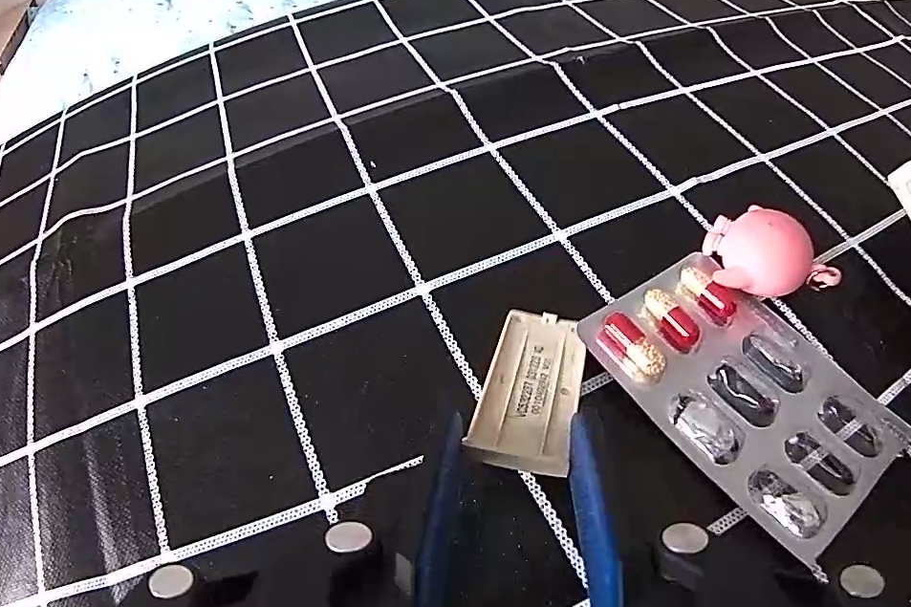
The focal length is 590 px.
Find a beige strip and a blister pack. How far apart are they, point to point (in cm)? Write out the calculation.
Beige strip: at (527, 383), depth ≈ 14.5 cm
Blister pack: at (747, 393), depth ≈ 15.0 cm
Difference across the image ≈ 6.0 cm
Depth difference = 15.0 − 14.5 = 0.5 cm
Distance = √(difference across the image² + depth difference²) = √(6.0² + 0.5²) = 6.0 cm
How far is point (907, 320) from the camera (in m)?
0.166
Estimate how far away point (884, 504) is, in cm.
12.7
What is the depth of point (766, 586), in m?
0.065
